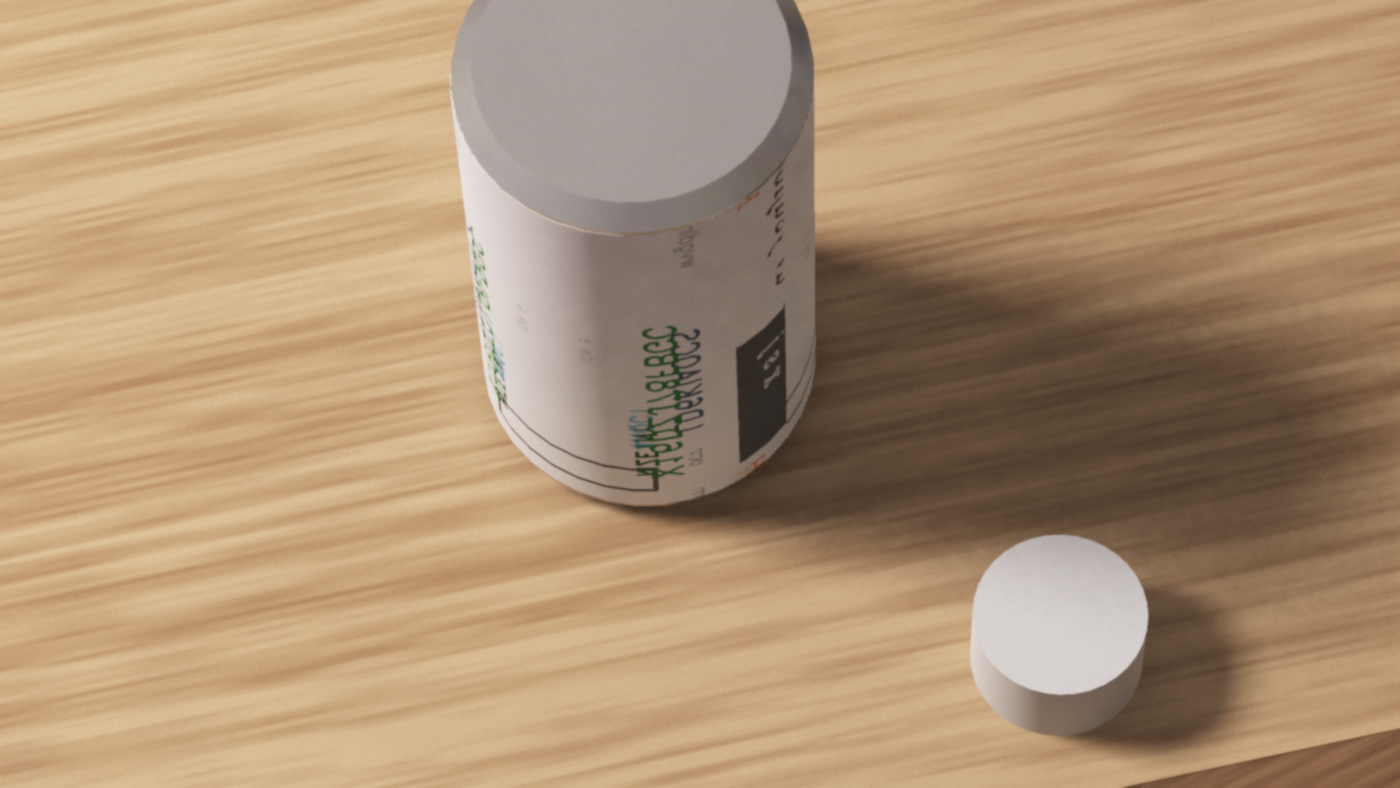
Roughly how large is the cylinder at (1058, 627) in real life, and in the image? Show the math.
Actual size ~ 3.9 cm
Endpoints: (1048, 734), (1068, 535)
Apparent size = sqrt((1068 - 1048)**2 + (734 - 535)**2) = 200 px
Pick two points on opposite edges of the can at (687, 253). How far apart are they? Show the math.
Actual size ~ 6.5 cm
Endpoints: (470, 253), (814, 253)
Apparent size = 814 - 470 = 344 px
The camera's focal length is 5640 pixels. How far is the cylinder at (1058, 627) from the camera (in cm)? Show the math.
Depth = focal length * actual size / apparent size = 5640 * 3.9 / 200 = 110.0 cm
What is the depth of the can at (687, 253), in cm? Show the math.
Depth = focal length * actual size / apparent size = 5640 * 6.5 / 344 = 106.6 cm
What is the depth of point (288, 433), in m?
1.12
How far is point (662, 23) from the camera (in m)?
1.02
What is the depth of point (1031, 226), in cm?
114.0
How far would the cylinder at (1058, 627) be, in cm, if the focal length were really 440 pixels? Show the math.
Depth = focal length * actual size / apparent size = 440 * 3.9 / 200 = 8.6 cm
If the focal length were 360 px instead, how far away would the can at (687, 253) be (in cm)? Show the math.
Depth = focal length * actual size / apparent size = 360 * 6.5 / 344 = 6.8 cm
